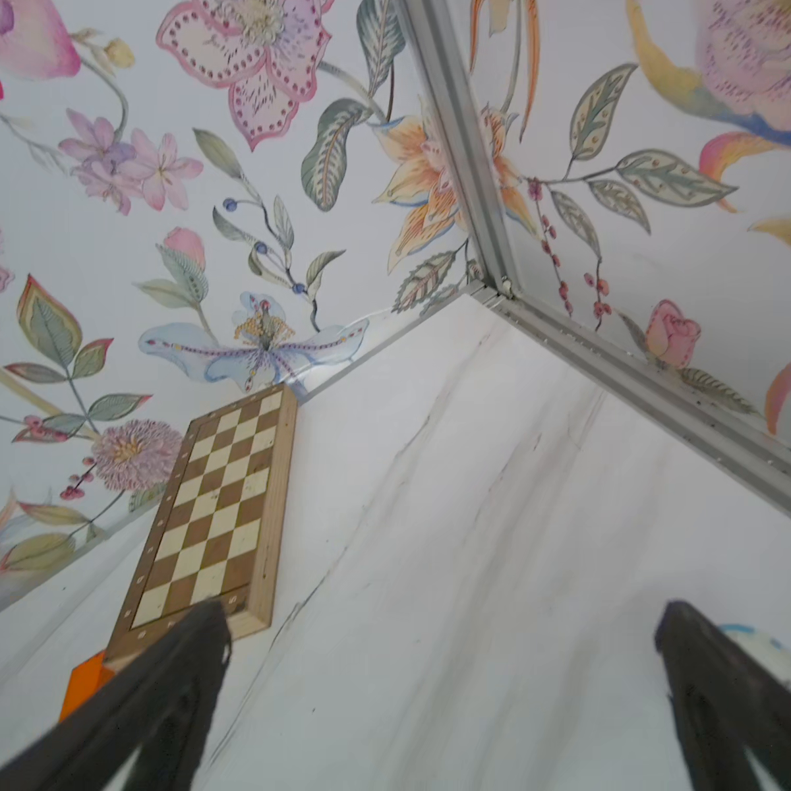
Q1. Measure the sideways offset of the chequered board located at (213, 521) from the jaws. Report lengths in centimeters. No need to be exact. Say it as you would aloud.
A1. left nineteen centimetres

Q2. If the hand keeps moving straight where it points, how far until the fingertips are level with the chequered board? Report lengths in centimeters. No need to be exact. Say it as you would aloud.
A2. twenty-two centimetres

